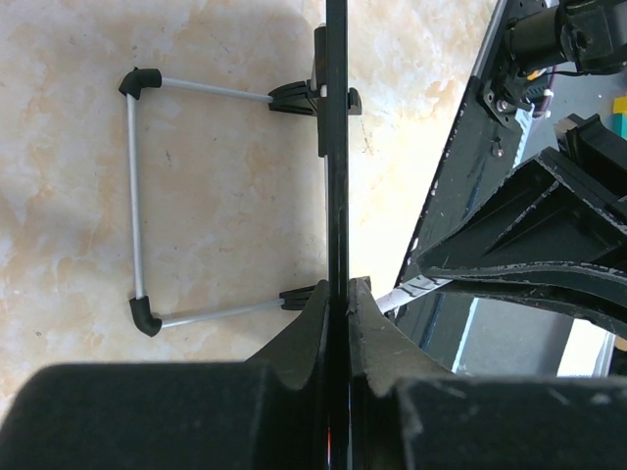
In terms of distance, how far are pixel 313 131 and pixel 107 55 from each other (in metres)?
0.147

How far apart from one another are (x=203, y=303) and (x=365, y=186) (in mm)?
169

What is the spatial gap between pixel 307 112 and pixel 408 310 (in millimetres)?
209

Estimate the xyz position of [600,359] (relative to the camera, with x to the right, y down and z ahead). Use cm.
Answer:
(49.1, 21.4, 68.7)

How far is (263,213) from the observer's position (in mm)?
312

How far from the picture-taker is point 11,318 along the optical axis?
9.00 inches

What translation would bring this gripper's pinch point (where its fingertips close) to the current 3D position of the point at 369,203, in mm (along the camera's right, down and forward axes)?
(40, -47, 223)

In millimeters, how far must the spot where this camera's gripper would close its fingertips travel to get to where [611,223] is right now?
106

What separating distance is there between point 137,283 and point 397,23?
315 millimetres

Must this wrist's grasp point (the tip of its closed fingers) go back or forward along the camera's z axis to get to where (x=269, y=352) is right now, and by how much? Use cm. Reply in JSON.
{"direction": "back", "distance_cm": 6.4}

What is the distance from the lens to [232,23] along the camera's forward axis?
0.959ft

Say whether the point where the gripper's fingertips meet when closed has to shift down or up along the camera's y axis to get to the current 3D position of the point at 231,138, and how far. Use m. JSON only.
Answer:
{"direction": "up", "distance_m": 0.086}

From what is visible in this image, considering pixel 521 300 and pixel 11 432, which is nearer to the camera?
pixel 11 432

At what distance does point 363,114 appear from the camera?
1.194 feet

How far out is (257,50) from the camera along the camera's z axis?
0.304m

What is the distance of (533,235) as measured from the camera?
187 mm

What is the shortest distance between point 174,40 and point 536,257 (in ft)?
0.803

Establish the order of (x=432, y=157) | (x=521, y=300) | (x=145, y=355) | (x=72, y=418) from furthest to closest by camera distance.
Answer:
1. (x=432, y=157)
2. (x=145, y=355)
3. (x=521, y=300)
4. (x=72, y=418)

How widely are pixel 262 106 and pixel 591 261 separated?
233mm

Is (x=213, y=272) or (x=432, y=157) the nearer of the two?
(x=213, y=272)

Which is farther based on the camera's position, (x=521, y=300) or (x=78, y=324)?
(x=78, y=324)

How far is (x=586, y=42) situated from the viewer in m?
0.398

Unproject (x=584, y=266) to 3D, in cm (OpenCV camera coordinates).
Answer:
(10.4, 1.2, 15.4)

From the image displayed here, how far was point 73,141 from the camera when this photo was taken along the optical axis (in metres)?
0.242

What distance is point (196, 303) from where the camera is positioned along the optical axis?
0.285m

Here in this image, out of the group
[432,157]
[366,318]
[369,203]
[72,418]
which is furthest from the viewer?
[432,157]

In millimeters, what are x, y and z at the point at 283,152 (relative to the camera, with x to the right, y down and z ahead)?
(-22, -62, 319)
